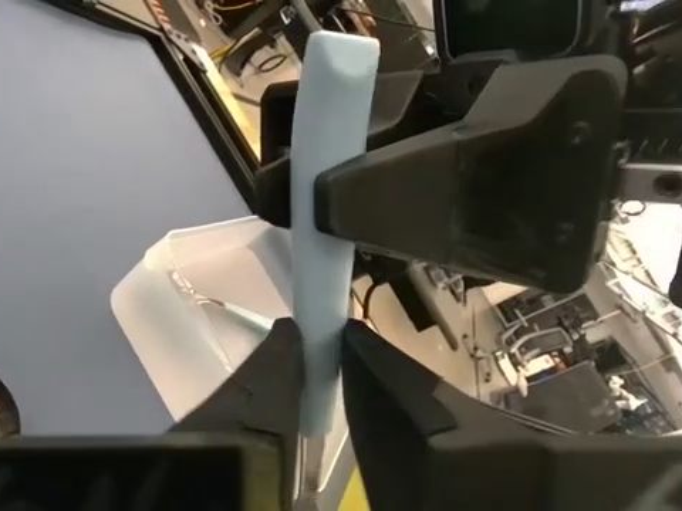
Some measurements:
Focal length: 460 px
> need to line up on the light blue spoon at (321, 291), how much each way
0.0 inches to the left; 0.6 inches up
